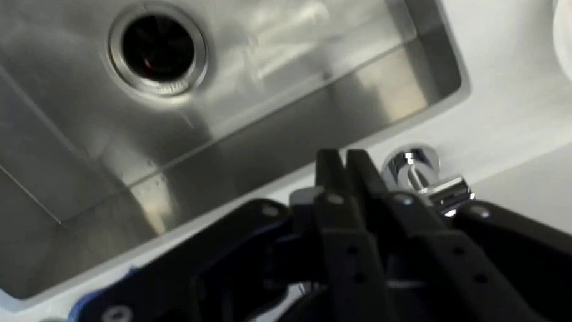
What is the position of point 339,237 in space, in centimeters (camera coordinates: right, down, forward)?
(1.2, 1.7, 10.4)

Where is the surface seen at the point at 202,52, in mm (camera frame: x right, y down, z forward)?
(-106, -137, 569)

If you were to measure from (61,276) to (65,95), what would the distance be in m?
0.235

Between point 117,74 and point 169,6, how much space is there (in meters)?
0.115

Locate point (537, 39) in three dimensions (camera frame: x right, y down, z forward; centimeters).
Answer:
(20.7, -10.0, 38.8)

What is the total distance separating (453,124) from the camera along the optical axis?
430 mm

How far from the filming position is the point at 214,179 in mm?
579

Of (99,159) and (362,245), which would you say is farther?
(99,159)

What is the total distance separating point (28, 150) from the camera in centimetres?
62.1

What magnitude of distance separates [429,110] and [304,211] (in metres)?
0.333

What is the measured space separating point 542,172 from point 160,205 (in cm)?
43.4

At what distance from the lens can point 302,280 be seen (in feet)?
0.421

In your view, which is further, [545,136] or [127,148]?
[127,148]

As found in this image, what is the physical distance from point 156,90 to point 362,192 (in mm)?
491

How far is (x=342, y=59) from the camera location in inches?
22.49

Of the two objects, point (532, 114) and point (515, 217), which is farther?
point (532, 114)

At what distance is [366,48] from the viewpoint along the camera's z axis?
1.849 feet

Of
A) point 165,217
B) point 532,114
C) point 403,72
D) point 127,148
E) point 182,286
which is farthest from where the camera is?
point 127,148

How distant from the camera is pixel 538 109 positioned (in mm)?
426

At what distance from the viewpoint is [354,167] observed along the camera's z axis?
0.523 ft

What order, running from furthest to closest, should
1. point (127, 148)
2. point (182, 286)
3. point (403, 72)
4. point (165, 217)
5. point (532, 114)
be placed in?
point (127, 148) > point (165, 217) > point (403, 72) > point (532, 114) > point (182, 286)

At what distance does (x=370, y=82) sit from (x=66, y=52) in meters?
0.379

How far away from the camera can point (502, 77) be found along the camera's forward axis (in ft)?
1.331
